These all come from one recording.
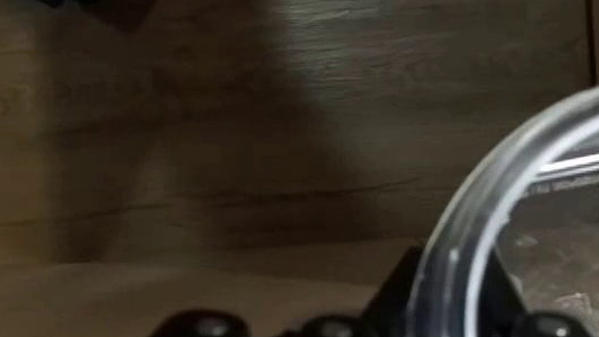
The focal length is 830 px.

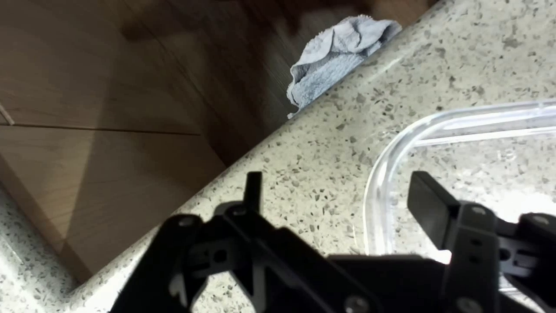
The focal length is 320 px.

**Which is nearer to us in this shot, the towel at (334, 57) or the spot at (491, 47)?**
the spot at (491, 47)

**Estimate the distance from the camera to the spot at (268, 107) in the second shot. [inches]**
about 42 inches

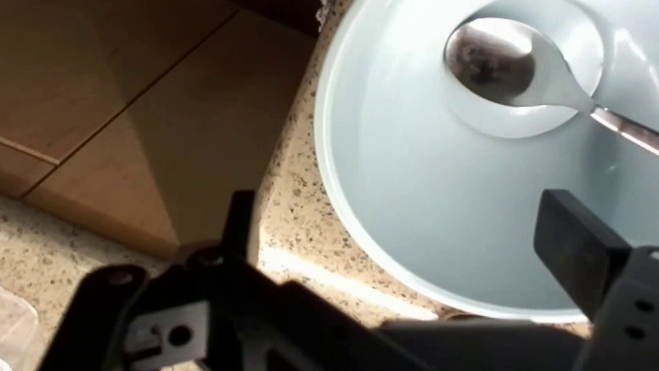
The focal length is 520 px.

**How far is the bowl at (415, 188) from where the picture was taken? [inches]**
about 12 inches

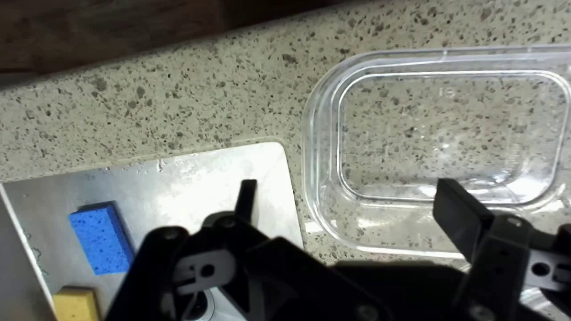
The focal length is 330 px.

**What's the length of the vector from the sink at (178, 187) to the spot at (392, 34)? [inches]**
about 14 inches

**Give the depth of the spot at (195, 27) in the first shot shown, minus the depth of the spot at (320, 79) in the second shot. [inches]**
32 inches

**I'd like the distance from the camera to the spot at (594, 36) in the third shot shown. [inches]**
about 10 inches

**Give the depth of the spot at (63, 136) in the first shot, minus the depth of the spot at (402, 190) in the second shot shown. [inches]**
35 inches

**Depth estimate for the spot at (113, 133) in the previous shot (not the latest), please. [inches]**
about 21 inches

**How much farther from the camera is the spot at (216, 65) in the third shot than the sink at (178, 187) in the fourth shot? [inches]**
11 inches

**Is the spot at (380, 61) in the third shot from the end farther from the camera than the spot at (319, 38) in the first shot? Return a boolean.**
false

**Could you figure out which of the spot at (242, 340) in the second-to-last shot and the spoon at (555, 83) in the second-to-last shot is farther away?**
the spoon at (555, 83) in the second-to-last shot

